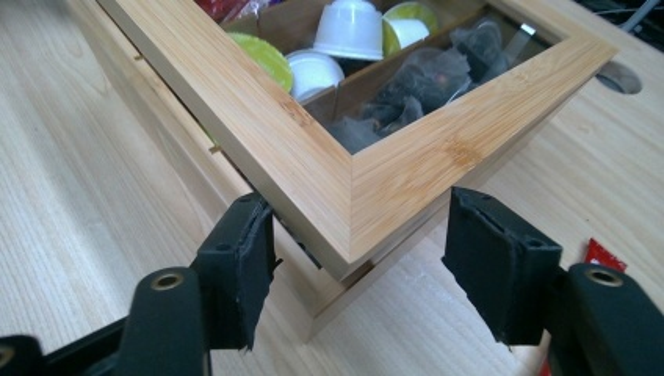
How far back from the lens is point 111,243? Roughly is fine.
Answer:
Approximately 0.19 metres
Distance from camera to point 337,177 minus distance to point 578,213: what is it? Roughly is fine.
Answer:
Approximately -0.15 metres
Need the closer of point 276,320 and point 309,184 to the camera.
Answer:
Point 309,184
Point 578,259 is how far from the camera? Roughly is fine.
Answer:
Approximately 0.22 metres
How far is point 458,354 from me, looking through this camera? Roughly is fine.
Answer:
Approximately 0.18 metres
